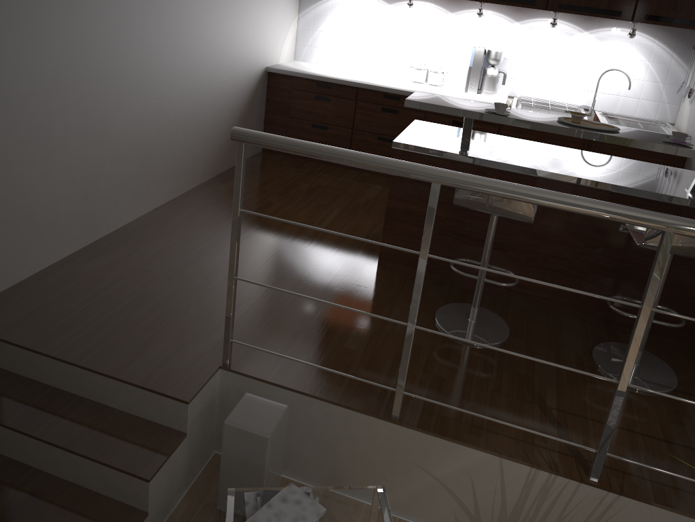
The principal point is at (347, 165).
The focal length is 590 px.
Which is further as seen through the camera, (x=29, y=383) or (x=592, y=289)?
(x=592, y=289)

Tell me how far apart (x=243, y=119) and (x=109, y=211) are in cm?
174

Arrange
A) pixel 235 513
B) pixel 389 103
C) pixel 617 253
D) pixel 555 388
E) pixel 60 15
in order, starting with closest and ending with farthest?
pixel 235 513 < pixel 555 388 < pixel 60 15 < pixel 617 253 < pixel 389 103

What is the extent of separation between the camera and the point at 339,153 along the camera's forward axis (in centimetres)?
214

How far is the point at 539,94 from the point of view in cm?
532

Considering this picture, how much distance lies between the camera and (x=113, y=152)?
137 inches

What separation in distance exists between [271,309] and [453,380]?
0.96m

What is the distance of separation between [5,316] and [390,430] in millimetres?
1792

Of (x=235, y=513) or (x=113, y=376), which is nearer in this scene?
(x=235, y=513)

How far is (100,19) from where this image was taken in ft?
10.4

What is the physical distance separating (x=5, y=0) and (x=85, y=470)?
1.95 m

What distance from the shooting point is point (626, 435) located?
244 centimetres

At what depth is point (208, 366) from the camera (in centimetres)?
253

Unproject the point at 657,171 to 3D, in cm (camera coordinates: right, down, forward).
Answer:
(180, 3, 346)

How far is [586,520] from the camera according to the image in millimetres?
2217

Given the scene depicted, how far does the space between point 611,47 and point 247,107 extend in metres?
3.14

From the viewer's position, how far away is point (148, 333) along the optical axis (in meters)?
2.70

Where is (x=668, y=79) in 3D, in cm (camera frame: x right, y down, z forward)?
(270, -72, 499)

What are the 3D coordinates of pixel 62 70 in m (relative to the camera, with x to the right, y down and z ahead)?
(-1.42, -0.48, 2.97)

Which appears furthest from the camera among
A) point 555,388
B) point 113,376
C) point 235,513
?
point 555,388

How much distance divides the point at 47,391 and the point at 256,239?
1.53 meters

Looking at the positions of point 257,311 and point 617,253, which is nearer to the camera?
point 257,311

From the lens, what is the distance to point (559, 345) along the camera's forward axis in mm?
3024
